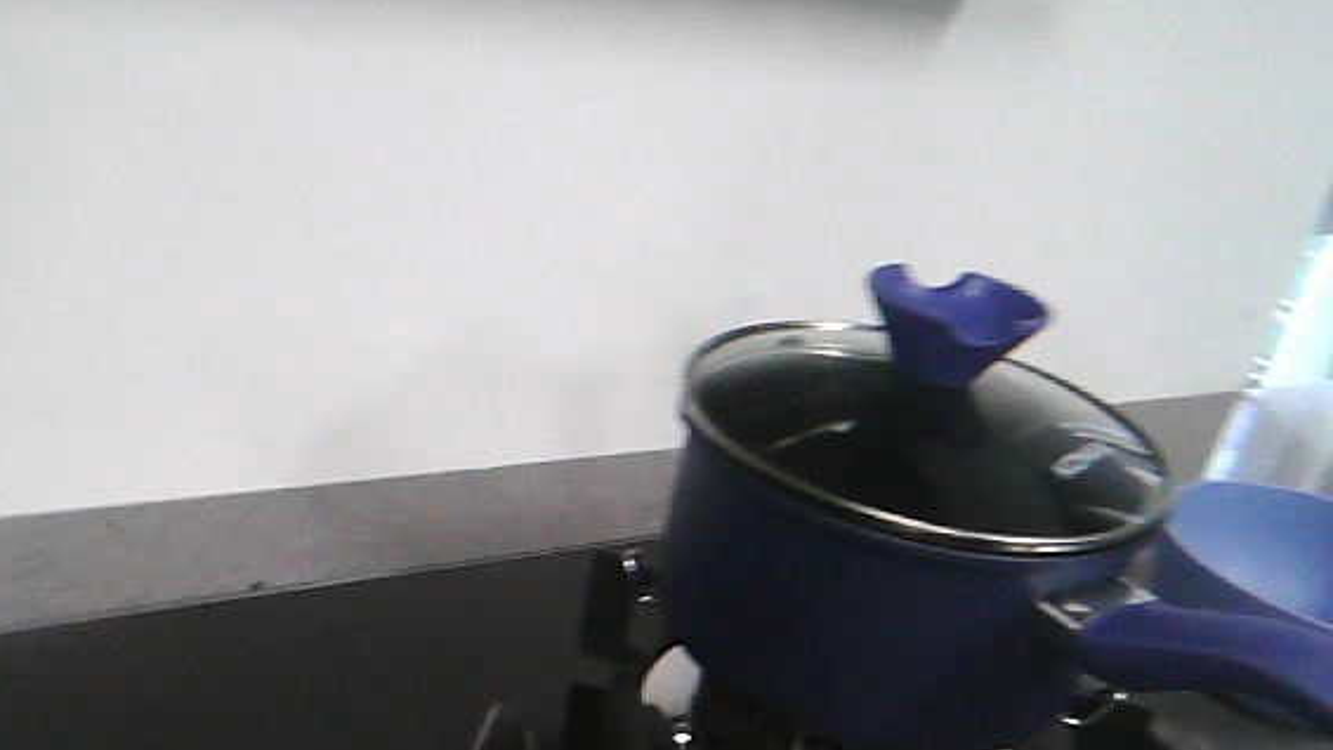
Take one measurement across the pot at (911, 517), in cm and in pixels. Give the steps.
True span ≈ 15.4 cm
Edges: (974, 275), (1005, 743)
Apparent span = √((1005 − 974)² + (743 − 275)²) = 469 px
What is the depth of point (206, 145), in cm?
51.2
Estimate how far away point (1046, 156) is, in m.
0.733
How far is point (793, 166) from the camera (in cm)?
65.4
